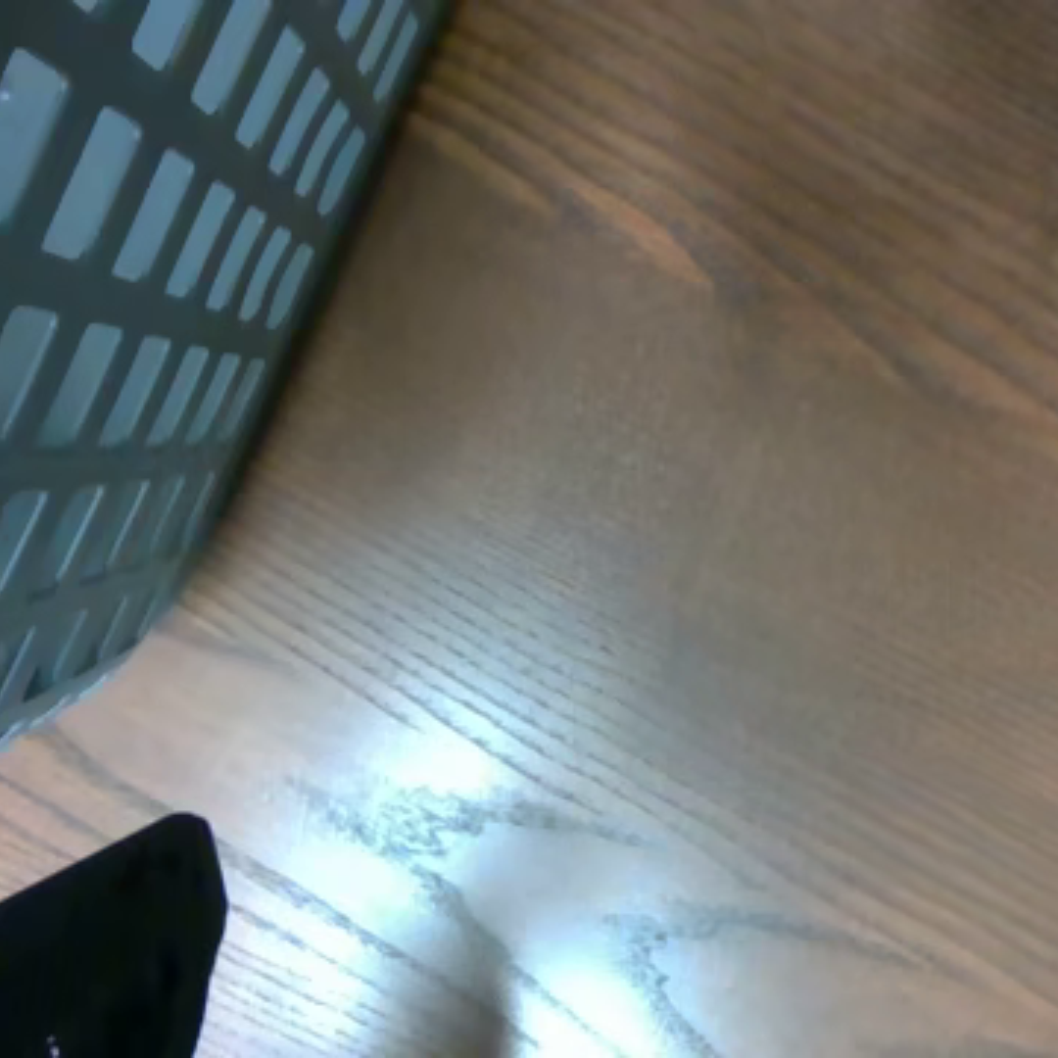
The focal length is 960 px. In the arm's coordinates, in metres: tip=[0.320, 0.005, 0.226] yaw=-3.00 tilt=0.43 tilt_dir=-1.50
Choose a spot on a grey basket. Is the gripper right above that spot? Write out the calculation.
Grey basket: at (51, 177)
Spot straight below the gripper: (647, 608)
Offset right in the picture ≈ -0.098 m
Offset up in the picture ≈ 0.088 m
Picture right, in the arm's axes = (cos(yaw), sin(yaw)) = (cos(-3.00), sin(-3.00)) = (-0.990, -0.141)
Picture up, in the arm's axes = (-sin(yaw), cos(yaw)) = (0.141, -0.990)
Move = offset right · picture right + offset up · picture up = -0.098 · (-0.990, -0.141) + 0.088 · (0.141, -0.990) = (0.109, -0.073) m
Goal = tip + move = (0.320, 0.005) + (0.109, -0.073) = (0.429, -0.068) m
Length of the move = √(0.109² + (-0.073)²) = 0.131 m
Lined up (within 0.02 m)? 0.131 ≥ 0.02, so no
